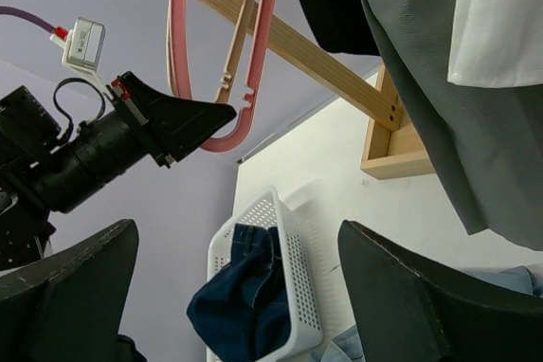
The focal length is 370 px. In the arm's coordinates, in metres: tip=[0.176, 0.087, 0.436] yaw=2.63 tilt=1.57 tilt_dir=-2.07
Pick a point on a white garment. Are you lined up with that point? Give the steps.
White garment: pixel (497, 27)
Where the gripper would land if lowered vertically: right of the image
Offset right in the image ≈ 0.101 m, ignoring height (the point only appears left of the landing spot because of the viewpoint)
Offset up in the image ≈ 0.084 m
Image right, in the arm's axes = (cos(yaw), sin(yaw)) = (cos(2.63), sin(2.63)) = (-0.872, 0.490)
Image up, in the arm's axes = (-sin(yaw), cos(yaw)) = (-0.490, -0.872)
Move = offset right × image right + offset up × image up = 0.101 × (-0.872, 0.490) + 0.084 × (-0.490, -0.872) = (-0.129, -0.024) m
New position = tip + move = (0.176, 0.087) + (-0.129, -0.024) = (0.047, 0.063) m
Distance to move = √((-0.129)² + (-0.024)²) = 0.131 m
Lined up (within 0.02 m)? 0.131 ≥ 0.02, so no
